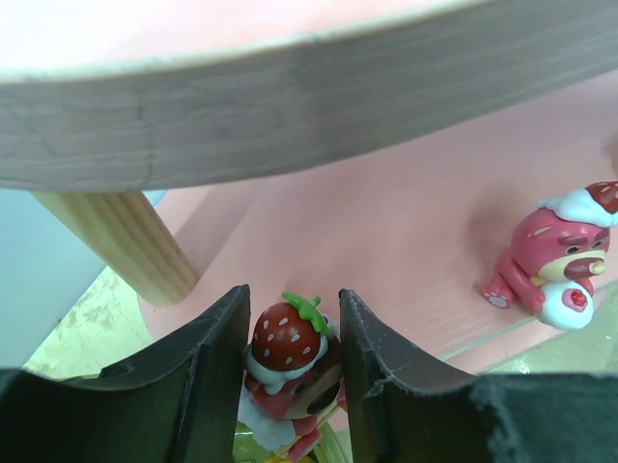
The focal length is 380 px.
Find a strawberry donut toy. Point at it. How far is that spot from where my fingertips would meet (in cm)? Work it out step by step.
Where the fingertips would meet: at (294, 296), depth ≈ 14.8 cm
Strawberry donut toy: at (558, 246), depth ≈ 14.5 cm
Ahead = object depth − fingertip depth = 14.5 − 14.8 = -0.3 cm
Right of the fingertips ≈ 10.3 cm
Down from the fingertips ≈ -2.0 cm
Straight-line distance = √(ahead² + right² + down²) = √((-0.3)² + 10.3² + (-2.0)²) = 10.5 cm
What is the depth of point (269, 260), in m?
0.205
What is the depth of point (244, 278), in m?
0.201
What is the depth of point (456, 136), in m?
0.247
